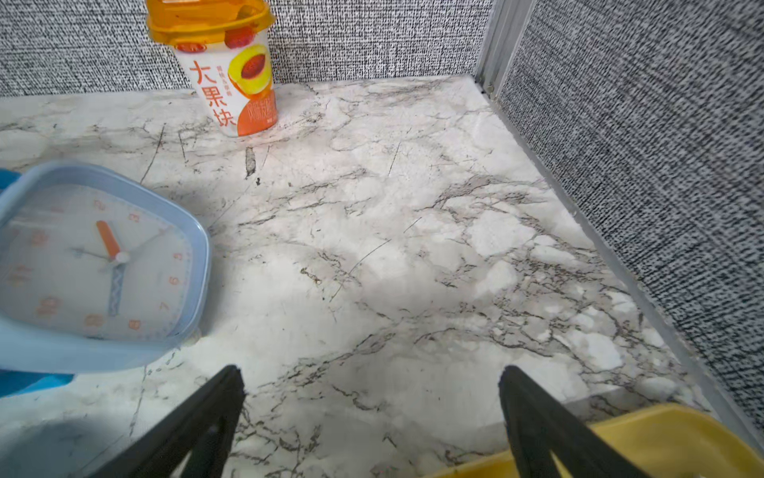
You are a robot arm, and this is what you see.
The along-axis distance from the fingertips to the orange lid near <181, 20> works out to 0.183 m.
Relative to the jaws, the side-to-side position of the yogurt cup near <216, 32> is 0.126 m to the left.
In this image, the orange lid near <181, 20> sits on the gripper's left.
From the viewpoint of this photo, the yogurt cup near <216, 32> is 0.209 m away.
